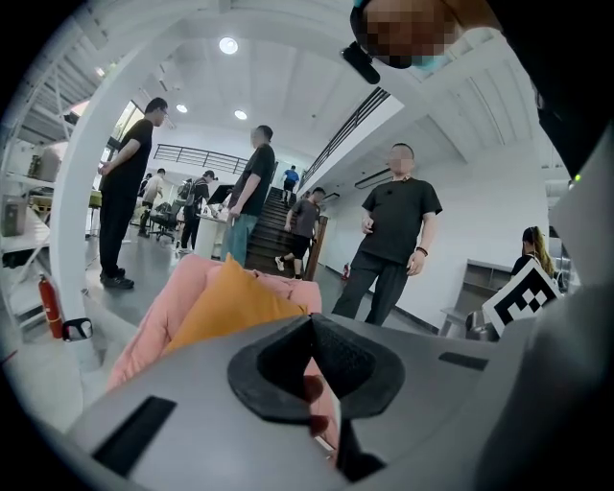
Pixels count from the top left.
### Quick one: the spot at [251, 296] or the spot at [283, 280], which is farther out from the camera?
Farther: the spot at [283, 280]

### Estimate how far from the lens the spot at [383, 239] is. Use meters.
Depth: 0.88 meters.

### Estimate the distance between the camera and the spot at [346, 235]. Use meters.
Its depth is about 4.02 meters.

